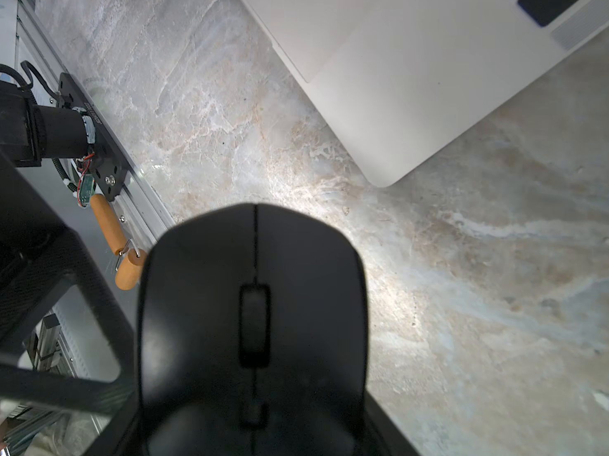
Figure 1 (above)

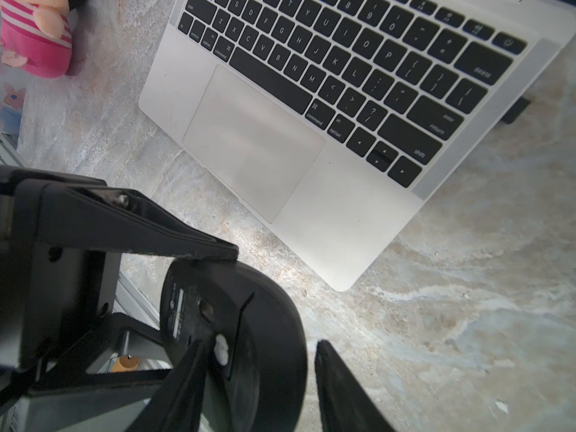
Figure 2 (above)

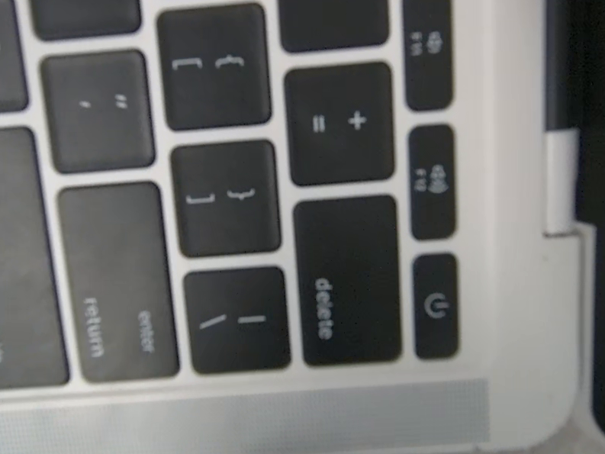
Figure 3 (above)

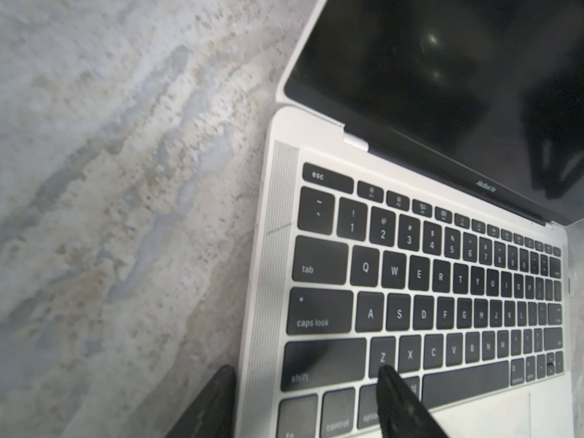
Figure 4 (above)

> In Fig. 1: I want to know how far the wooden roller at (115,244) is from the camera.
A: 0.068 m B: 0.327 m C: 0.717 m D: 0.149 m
B
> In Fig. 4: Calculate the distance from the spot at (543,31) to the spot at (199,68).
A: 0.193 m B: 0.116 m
B
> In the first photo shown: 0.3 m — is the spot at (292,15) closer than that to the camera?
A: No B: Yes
B
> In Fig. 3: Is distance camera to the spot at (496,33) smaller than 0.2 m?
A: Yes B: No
A
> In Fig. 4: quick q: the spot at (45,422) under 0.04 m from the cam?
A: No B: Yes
A
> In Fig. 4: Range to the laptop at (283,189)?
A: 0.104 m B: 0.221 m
A
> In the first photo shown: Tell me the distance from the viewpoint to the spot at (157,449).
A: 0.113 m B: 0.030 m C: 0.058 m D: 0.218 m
C
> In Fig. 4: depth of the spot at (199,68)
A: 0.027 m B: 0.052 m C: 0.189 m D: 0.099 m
D
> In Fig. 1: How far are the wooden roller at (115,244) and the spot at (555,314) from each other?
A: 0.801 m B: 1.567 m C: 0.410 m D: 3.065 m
C
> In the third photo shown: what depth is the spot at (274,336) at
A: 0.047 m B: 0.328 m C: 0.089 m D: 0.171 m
C
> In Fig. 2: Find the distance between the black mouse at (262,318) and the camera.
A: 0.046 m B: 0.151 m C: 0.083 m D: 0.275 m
C
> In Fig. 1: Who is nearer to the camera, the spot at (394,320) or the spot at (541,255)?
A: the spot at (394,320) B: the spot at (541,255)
B
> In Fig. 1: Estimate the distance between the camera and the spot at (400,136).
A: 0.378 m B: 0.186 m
B
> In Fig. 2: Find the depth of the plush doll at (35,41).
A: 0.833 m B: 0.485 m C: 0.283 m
C
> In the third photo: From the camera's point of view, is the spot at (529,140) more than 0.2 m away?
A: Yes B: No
B
